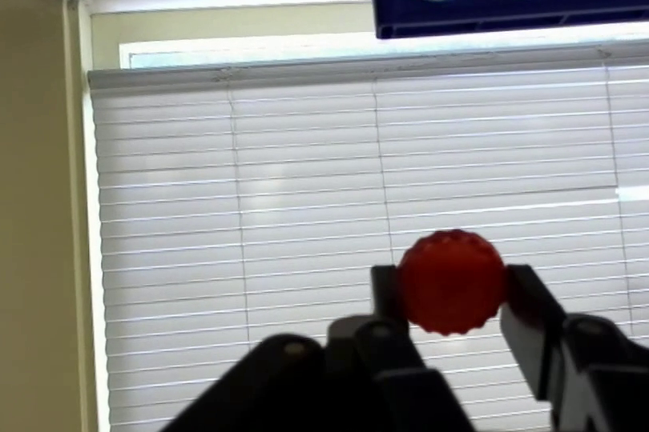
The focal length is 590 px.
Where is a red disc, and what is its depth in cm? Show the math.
Pixel: (450, 268)
Edge pixels: (448, 231), (456, 332)
Apparent size = sqrt((456 - 448)**2 + (332 - 231)**2) = 101 px
True size ~ 2.8 cm
Distance from the camera = focal length * true size / apparent size = 590 * 2.8 / 101 = 16.4 cm
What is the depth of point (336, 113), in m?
0.790
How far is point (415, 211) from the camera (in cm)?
79.1
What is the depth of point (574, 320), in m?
0.129
